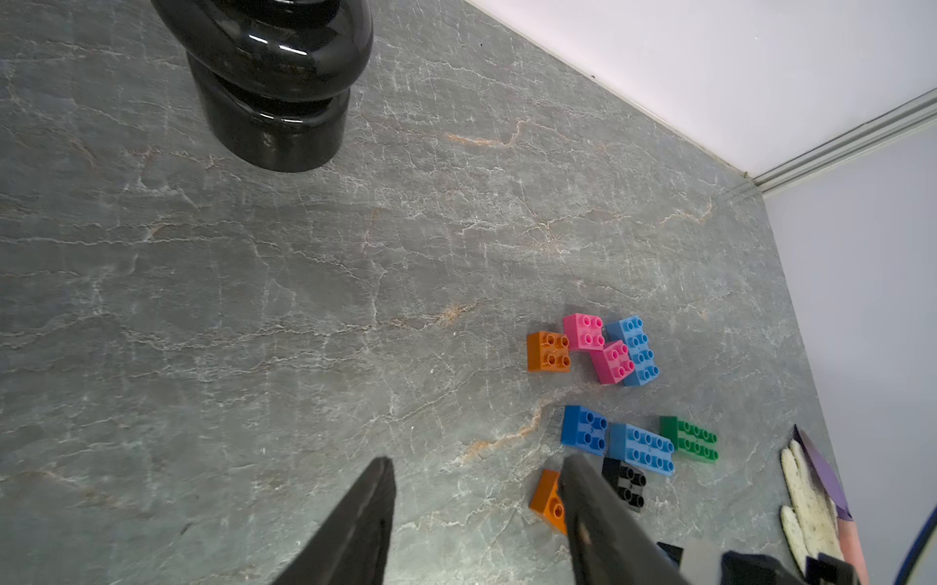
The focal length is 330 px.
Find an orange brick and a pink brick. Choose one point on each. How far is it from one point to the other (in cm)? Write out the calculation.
Orange brick: at (548, 346), depth ≈ 29.0 cm
Pink brick: at (580, 325), depth ≈ 31.6 cm
Gap across the image ≈ 4.0 cm
Depth gap = 31.6 - 29.0 = 2.6 cm
Total distance = sqrt(gap across the image^2 + depth gap^2) = sqrt(4.0^2 + 2.6^2) = 4.8 cm
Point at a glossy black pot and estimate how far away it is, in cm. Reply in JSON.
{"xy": [278, 55], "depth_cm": 16.6}
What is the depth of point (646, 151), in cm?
50.4
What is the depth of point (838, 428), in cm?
53.9
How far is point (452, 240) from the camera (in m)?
0.295
